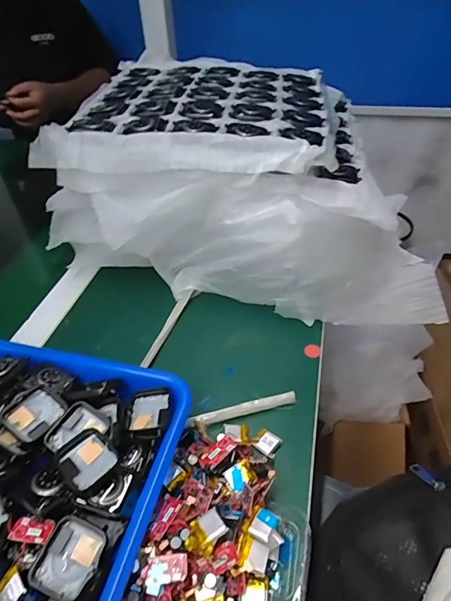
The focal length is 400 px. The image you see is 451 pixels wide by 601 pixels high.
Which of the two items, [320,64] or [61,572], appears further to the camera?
[320,64]

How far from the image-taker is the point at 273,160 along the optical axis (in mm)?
378

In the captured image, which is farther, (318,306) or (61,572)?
(318,306)

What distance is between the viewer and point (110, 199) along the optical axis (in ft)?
1.328

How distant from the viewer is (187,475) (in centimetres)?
30.2

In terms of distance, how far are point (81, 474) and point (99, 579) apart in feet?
0.214

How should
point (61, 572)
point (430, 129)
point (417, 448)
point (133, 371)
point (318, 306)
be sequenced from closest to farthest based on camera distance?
1. point (61, 572)
2. point (133, 371)
3. point (318, 306)
4. point (417, 448)
5. point (430, 129)

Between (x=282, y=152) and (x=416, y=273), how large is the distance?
0.653 ft

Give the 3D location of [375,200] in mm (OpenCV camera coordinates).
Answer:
(148, -99, 391)

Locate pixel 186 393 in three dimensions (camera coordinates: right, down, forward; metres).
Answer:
(-0.033, 0.078, 0.330)

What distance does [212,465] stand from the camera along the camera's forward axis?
11.58 inches

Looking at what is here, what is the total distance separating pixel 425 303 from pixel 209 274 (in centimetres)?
23.7

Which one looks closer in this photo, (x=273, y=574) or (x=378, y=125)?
(x=273, y=574)

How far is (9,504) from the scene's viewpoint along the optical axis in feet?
0.899

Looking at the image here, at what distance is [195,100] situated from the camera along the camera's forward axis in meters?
0.454

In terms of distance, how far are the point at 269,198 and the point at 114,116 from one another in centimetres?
19.4

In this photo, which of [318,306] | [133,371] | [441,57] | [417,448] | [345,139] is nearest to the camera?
[133,371]

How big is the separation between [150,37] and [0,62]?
2.117ft

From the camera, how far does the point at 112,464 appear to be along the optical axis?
28.1 centimetres

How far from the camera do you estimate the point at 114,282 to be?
47.5cm

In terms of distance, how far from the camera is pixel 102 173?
15.34 inches

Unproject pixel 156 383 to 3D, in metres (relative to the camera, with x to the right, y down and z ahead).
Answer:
(-0.061, 0.073, 0.346)

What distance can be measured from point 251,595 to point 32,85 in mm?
1107
